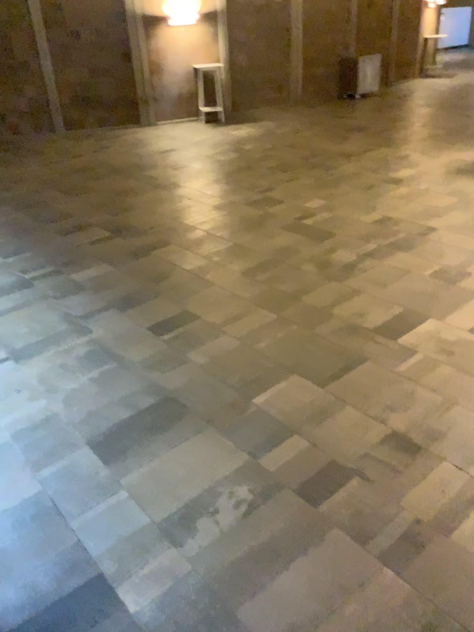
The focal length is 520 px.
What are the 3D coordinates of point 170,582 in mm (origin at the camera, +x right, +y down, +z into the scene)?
(-272, 1133, 2160)

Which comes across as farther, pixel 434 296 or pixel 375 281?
pixel 375 281

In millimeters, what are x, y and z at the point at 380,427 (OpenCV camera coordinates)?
(803, 656, 2902)

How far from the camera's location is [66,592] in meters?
2.14

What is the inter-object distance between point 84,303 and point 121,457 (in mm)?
1917

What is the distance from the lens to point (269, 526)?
2.38m

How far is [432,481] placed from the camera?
8.34ft

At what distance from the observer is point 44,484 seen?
2.67 metres

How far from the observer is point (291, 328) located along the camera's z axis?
388 cm

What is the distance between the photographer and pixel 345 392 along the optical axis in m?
3.19

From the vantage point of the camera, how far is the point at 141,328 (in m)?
3.99

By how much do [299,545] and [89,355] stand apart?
2.06 metres

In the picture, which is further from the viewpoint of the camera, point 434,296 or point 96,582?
point 434,296

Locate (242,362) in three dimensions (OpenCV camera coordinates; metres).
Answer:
(0.04, 0.36, 3.53)

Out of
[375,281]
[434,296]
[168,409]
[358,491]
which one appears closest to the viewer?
[358,491]

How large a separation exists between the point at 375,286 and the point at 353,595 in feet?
9.07

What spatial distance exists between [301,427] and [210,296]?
1746mm

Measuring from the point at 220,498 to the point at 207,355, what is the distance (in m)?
1.25

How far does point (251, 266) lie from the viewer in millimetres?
4859

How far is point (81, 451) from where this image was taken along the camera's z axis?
9.39 ft

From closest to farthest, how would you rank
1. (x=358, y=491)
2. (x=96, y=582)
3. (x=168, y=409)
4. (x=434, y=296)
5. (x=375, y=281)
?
(x=96, y=582) → (x=358, y=491) → (x=168, y=409) → (x=434, y=296) → (x=375, y=281)

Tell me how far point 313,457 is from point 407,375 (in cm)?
95
